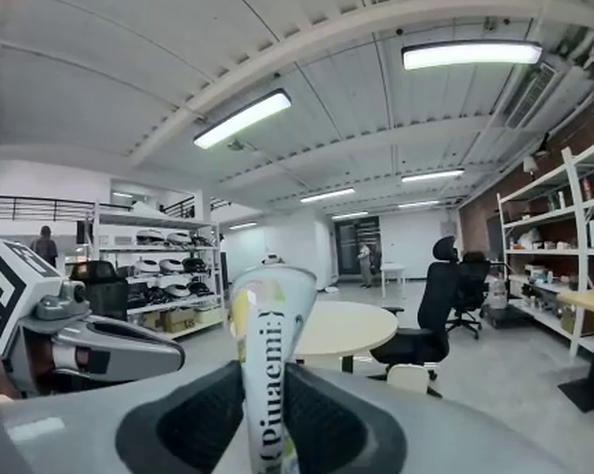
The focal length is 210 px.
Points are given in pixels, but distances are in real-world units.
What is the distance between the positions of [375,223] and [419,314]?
4702 millimetres

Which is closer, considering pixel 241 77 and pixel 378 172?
pixel 241 77

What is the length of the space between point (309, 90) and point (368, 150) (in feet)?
5.930

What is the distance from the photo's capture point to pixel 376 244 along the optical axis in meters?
5.922

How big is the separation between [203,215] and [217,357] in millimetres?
2528

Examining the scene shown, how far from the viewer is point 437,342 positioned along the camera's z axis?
116.8cm

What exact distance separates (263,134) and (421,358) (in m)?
2.975

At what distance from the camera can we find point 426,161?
393.4cm

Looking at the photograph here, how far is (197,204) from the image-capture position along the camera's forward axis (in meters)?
3.660

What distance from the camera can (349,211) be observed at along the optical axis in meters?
5.850

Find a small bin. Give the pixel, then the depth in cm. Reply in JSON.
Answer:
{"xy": [412, 376], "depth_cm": 72.7}

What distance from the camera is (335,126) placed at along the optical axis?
107.84 inches

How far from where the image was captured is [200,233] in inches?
139.65

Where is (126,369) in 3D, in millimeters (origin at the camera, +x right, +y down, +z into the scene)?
(-132, 103, 109)

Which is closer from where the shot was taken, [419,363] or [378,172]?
[419,363]

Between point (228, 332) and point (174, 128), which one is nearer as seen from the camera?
point (174, 128)

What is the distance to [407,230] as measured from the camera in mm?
5972

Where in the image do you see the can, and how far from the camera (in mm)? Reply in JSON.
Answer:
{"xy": [268, 385], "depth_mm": 87}

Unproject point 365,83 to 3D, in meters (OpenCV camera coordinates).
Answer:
(0.759, -1.617, 1.961)
